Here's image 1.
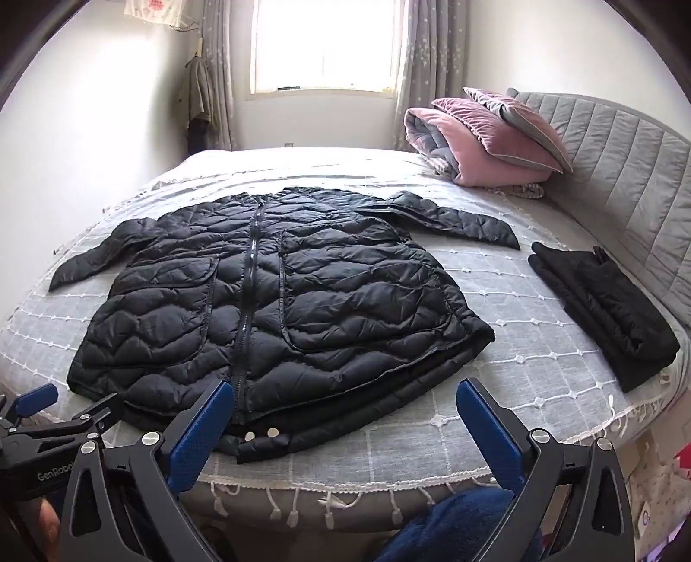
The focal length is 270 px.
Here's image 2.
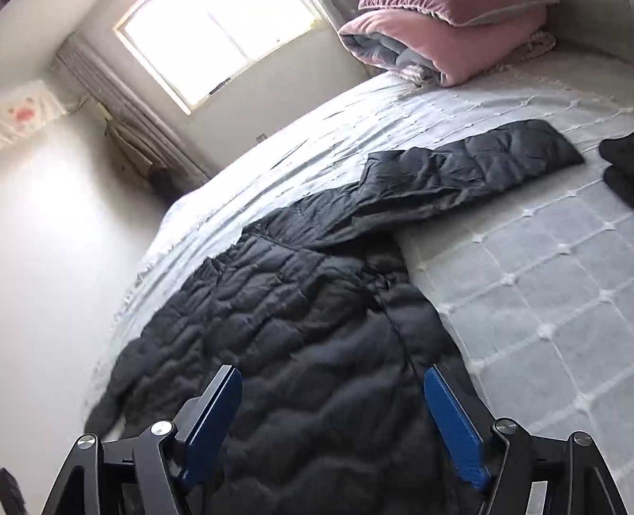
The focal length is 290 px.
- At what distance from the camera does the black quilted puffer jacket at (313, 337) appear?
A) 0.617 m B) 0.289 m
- B
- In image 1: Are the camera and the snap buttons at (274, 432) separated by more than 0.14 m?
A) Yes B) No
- A
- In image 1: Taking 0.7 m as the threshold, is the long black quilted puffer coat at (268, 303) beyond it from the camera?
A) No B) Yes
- A
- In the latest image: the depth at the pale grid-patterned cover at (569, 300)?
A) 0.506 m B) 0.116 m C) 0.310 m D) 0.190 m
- D
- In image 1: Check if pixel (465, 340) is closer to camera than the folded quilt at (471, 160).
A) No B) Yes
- B
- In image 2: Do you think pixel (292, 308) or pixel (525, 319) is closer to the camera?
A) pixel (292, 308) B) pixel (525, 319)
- B
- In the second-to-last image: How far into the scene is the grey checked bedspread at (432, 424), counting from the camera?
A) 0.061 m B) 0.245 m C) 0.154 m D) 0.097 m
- B
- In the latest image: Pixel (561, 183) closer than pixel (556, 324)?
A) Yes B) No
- B
